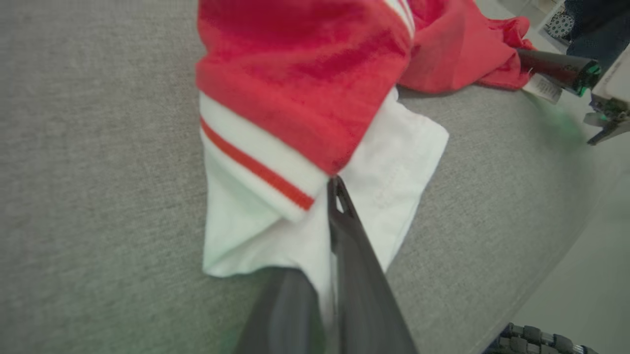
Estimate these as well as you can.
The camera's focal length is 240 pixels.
Pixel x=141, y=248 has a depth from the camera of 0.07 m.
Pixel x=492, y=146 has a depth from the camera of 0.16 m.
The white panel at x=408, y=142 has a depth from the camera of 0.13 m.
Pixel x=441, y=282 has a depth from the camera of 0.11 m.
Pixel x=429, y=41 has a depth from the camera of 0.14 m.
